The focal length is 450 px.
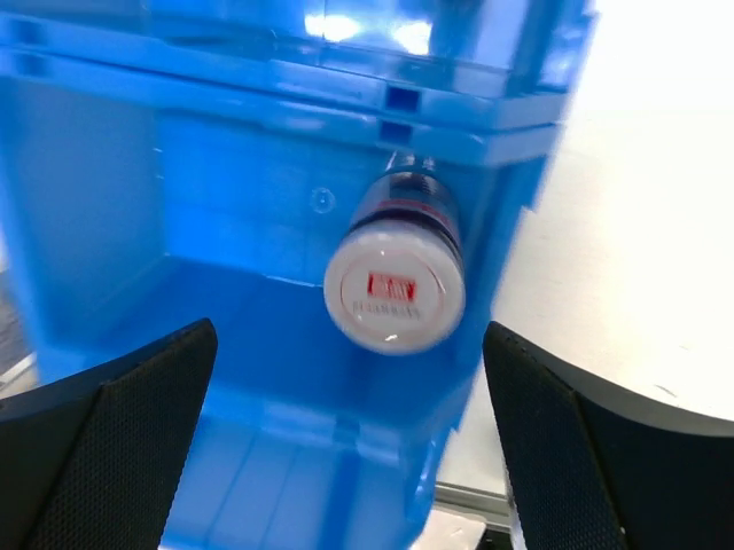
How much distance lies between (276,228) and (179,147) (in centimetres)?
7.8

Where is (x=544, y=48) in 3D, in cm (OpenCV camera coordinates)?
(7.4, -9.8, 18.6)

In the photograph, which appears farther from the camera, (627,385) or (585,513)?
(627,385)

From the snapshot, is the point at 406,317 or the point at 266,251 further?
the point at 266,251

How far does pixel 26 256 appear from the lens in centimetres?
20.6

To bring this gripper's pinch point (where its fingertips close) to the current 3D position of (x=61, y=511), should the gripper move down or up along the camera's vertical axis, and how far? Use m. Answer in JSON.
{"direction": "down", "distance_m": 0.023}

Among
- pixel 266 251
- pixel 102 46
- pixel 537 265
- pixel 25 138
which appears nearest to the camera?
pixel 102 46

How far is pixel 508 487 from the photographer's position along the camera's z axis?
370mm

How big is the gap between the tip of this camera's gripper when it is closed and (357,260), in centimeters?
4.8

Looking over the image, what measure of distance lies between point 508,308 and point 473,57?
6.18 inches

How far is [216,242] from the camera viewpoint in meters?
0.311

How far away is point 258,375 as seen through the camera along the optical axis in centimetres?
23.6

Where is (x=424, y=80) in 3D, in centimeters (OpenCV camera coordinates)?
(2.1, -7.2, 16.1)

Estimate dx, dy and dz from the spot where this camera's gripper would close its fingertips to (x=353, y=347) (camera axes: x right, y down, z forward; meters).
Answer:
(-0.002, 0.022, 0.116)

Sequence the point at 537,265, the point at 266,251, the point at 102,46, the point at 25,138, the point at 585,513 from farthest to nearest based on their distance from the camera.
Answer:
the point at 266,251 → the point at 537,265 → the point at 25,138 → the point at 102,46 → the point at 585,513

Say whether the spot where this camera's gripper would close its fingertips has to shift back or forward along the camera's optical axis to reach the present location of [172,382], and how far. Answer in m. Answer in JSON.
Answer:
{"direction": "back", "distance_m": 0.033}

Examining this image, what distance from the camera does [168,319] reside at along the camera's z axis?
0.872 feet

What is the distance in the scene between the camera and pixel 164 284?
29.5cm

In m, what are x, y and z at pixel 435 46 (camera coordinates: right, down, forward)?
(0.036, -0.124, 0.234)

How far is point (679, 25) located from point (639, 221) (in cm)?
10.0

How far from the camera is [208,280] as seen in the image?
12.03 inches

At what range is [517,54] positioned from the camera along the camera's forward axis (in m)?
0.226

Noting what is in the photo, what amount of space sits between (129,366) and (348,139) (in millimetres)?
100

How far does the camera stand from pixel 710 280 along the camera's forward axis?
0.888 feet

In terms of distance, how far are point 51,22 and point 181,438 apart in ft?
0.490

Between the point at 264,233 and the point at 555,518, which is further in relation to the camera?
the point at 264,233

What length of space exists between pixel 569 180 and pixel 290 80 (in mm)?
178
